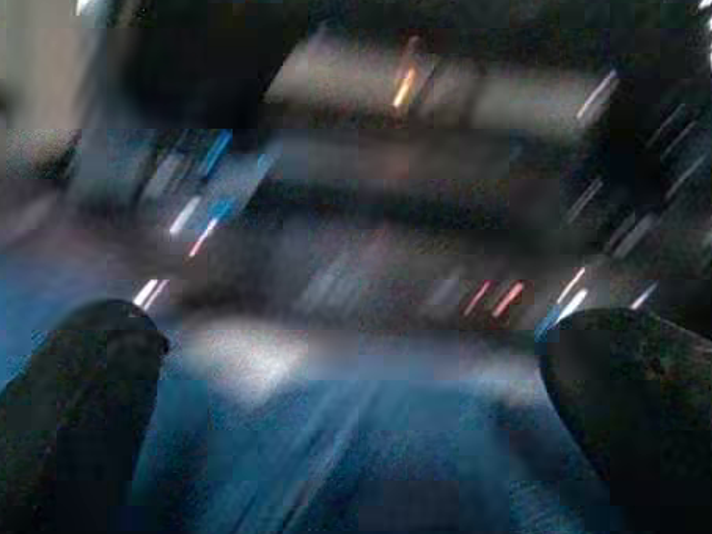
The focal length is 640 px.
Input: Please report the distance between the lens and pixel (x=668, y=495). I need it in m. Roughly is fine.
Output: Roughly 0.08 m.
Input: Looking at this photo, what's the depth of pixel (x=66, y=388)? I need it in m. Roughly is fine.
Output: Looks like 0.07 m.
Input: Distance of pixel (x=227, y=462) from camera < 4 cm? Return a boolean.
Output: False
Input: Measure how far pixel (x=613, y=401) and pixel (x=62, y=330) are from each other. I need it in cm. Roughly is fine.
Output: Somewhere around 7 cm.
